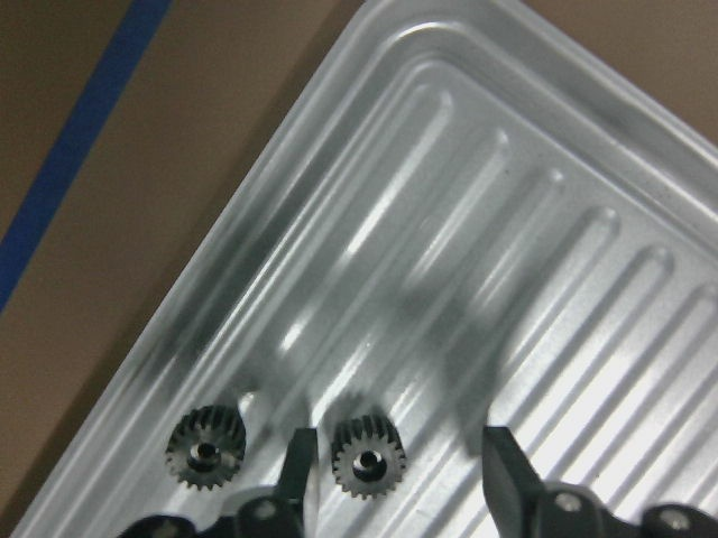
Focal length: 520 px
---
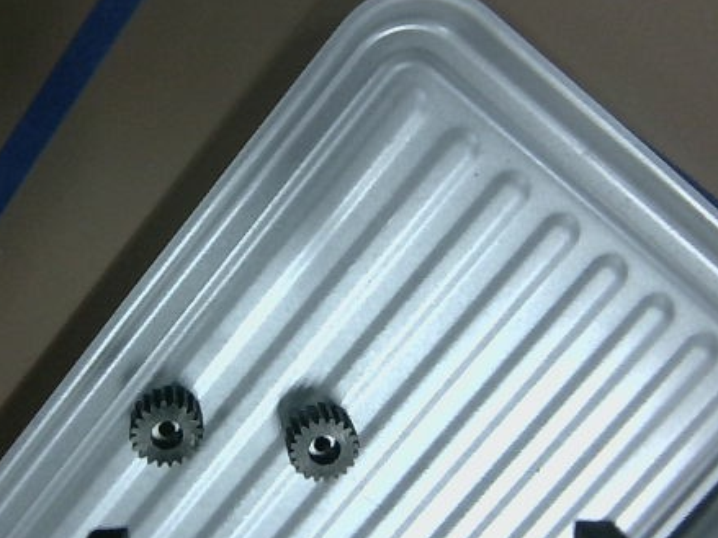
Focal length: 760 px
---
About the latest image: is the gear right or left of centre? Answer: left
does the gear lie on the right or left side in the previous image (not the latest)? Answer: left
